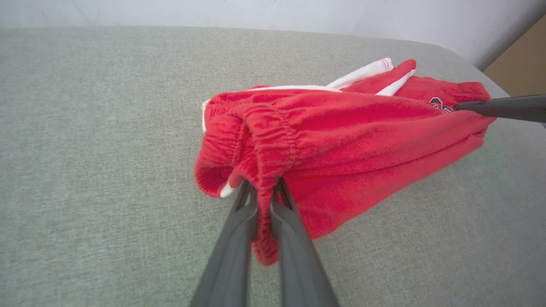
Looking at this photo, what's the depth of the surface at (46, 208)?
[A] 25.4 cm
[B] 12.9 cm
B
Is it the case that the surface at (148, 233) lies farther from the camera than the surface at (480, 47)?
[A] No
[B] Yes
A
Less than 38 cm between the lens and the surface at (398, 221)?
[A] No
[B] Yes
B
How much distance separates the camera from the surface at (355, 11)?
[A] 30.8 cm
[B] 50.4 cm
B
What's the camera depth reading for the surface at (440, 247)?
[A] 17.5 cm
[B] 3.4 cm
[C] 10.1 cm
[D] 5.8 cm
A
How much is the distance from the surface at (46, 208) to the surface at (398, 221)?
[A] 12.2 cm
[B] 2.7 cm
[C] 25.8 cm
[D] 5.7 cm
C
